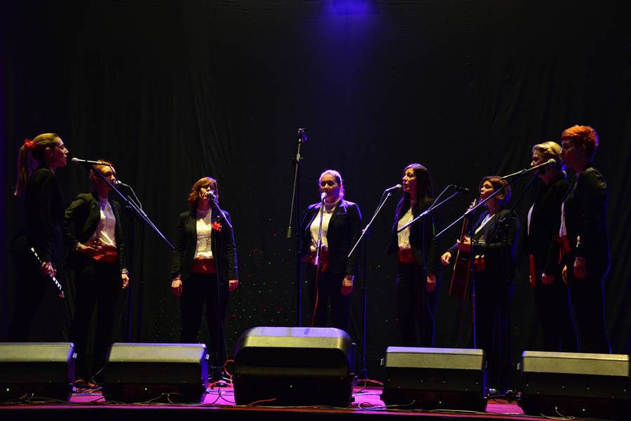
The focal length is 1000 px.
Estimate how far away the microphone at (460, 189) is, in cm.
720.0
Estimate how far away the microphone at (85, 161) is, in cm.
665.0
